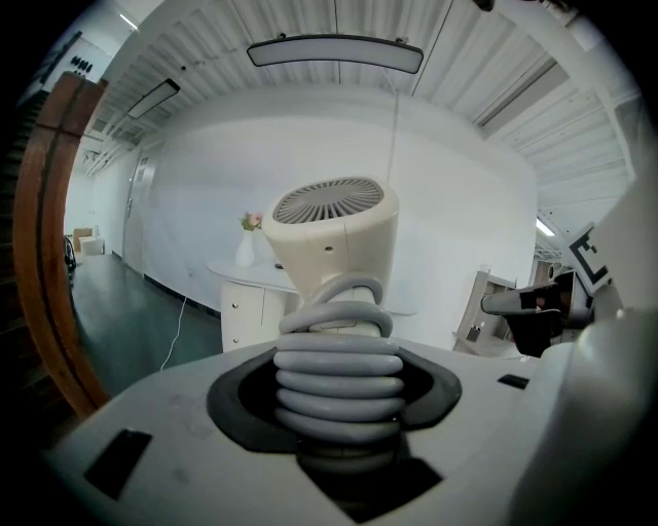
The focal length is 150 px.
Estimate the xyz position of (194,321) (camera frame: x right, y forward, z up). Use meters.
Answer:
(-1.343, 1.182, -0.576)

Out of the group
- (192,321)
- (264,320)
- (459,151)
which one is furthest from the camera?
(192,321)

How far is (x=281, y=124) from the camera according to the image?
106.4 cm

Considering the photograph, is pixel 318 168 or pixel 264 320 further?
pixel 318 168

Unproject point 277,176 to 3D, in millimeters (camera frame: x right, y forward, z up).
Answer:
(-439, 1123, 701)

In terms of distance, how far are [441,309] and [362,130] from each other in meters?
1.633

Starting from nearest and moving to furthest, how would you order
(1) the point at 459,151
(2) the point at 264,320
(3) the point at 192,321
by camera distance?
(2) the point at 264,320 → (1) the point at 459,151 → (3) the point at 192,321

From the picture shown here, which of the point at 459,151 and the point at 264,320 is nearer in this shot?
the point at 264,320

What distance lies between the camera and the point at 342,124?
1030mm

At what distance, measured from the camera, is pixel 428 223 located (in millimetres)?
1073

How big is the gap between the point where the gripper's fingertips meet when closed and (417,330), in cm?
139.5

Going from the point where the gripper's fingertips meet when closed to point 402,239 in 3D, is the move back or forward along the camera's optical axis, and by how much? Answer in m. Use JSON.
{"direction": "forward", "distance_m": 0.995}

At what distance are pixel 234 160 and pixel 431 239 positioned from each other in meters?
1.822

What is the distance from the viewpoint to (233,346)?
72.1 centimetres

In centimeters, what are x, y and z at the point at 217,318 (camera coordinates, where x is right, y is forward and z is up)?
(-117.2, 133.6, -58.1)

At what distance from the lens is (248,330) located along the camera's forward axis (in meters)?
0.717

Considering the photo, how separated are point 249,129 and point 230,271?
139.7 centimetres

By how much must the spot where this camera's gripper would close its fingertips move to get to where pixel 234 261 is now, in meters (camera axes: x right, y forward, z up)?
(-0.549, 0.679, 0.060)

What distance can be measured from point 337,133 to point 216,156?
46.56 inches

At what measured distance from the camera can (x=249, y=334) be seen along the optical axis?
722mm

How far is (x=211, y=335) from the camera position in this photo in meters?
1.106

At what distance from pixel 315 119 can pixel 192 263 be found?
179.7 cm

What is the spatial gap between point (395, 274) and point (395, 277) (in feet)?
0.079

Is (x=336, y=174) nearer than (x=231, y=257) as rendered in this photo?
Yes

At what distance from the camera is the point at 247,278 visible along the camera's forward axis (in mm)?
621

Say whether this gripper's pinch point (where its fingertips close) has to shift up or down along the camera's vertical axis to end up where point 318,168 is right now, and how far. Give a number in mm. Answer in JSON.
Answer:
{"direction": "up", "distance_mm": 781}

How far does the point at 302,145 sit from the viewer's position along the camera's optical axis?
107.7cm
